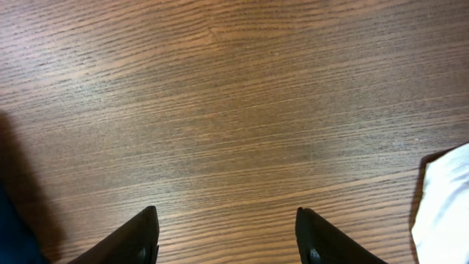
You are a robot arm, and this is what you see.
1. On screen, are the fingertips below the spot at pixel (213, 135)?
Yes.
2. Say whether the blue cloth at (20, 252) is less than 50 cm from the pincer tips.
Yes.
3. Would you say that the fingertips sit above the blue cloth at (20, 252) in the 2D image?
Yes.
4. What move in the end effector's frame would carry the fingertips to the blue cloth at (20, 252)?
Left 17.0 cm, down 9.5 cm, forward 5.8 cm.
